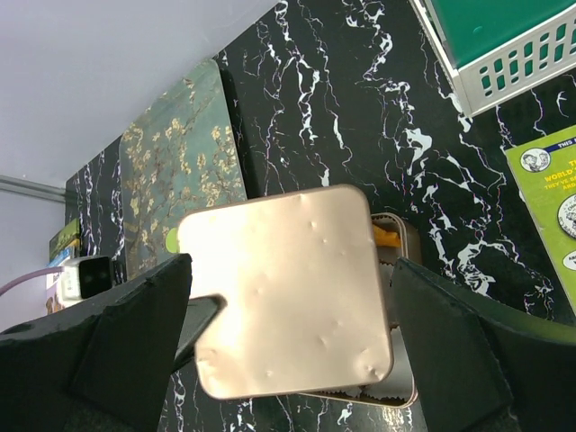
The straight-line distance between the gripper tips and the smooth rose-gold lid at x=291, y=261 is 16.6 cm.
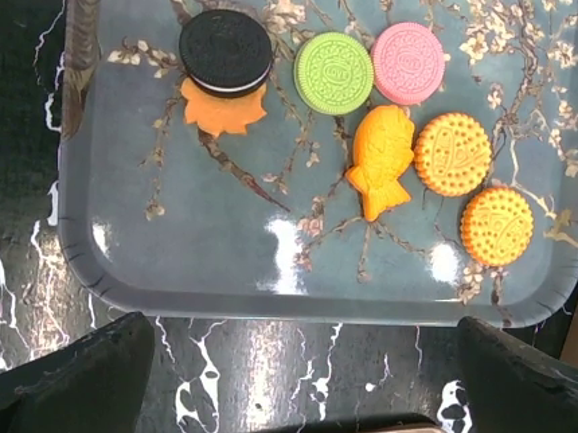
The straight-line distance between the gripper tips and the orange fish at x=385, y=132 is 16.7 cm.
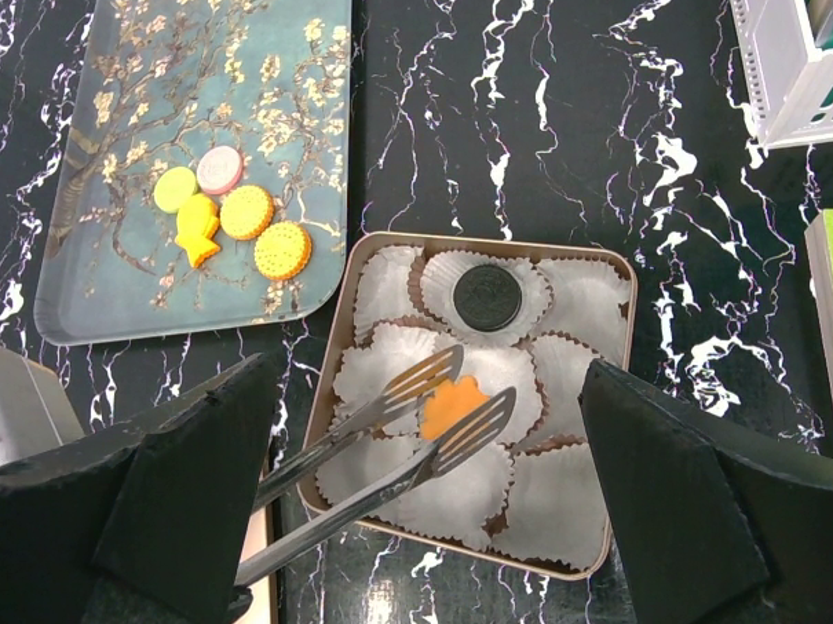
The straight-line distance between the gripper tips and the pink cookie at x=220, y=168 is 39.9 cm.
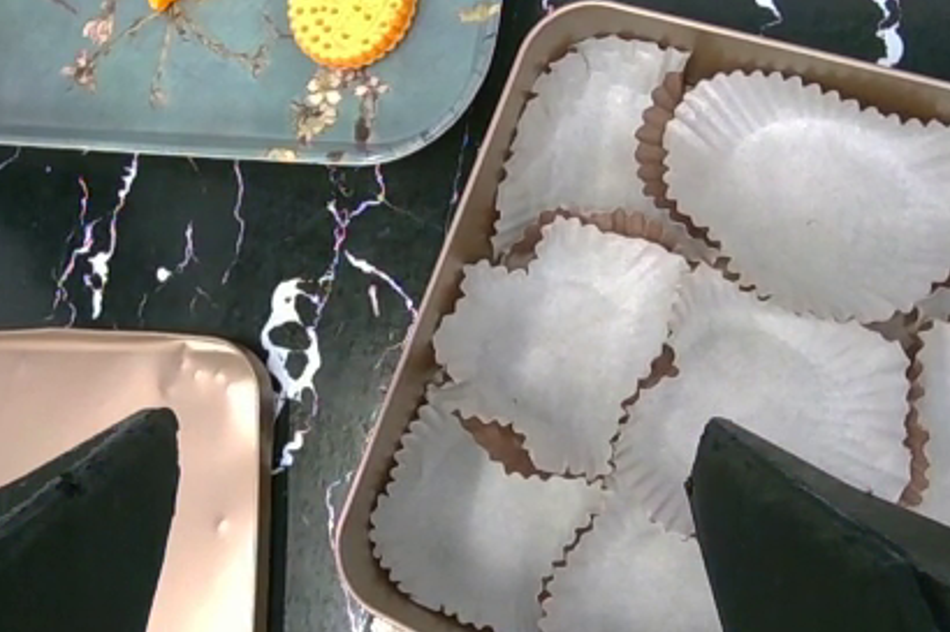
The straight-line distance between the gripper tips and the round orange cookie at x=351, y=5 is 21.7 cm.
